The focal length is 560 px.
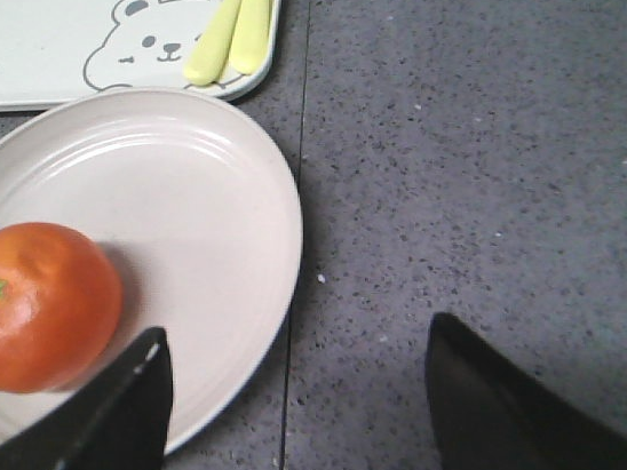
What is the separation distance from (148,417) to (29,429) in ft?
0.071

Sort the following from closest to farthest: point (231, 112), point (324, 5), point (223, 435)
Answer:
point (223, 435) < point (231, 112) < point (324, 5)

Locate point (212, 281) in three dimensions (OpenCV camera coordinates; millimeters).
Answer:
(-48, 22, 269)

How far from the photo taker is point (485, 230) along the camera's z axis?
0.264m

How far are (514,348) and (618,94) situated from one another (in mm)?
148

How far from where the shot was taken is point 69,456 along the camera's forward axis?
0.229ft

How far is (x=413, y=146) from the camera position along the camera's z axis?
29.3 cm

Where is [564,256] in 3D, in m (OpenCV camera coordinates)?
(0.110, 0.009, 0.253)

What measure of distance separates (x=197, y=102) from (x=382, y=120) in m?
0.100

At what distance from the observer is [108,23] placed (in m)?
0.377

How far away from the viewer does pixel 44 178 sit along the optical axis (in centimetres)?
31.5

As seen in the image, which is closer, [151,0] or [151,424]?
[151,424]

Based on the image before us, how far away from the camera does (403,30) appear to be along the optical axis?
1.103ft

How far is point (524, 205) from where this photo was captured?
0.879 feet

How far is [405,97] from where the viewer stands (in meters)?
0.310

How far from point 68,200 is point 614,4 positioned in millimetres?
326

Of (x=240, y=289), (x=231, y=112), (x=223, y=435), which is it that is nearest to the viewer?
(x=223, y=435)

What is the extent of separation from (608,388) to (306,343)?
119mm

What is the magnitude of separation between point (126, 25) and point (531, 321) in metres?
0.310

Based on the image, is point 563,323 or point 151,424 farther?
point 563,323

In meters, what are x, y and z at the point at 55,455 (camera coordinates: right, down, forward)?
(-0.032, 0.027, 0.070)

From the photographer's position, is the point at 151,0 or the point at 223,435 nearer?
the point at 223,435

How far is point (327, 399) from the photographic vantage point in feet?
0.781
